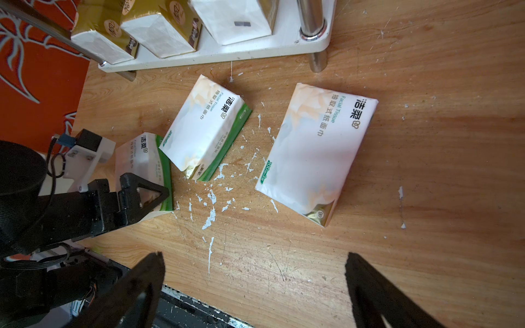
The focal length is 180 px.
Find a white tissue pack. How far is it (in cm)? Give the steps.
Position in the image: (327, 117)
Endpoints: (290, 208), (338, 92)
Size in pixels = √((338 − 290)² + (208 − 92)²) = 126 px
True size ≈ 12.9 cm
Depth = focal length × true size ÷ size in pixels = 180 × 12.9 ÷ 126 = 18.4 cm
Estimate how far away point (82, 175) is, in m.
0.27
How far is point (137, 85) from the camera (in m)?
0.47
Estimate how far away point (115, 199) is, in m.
0.26
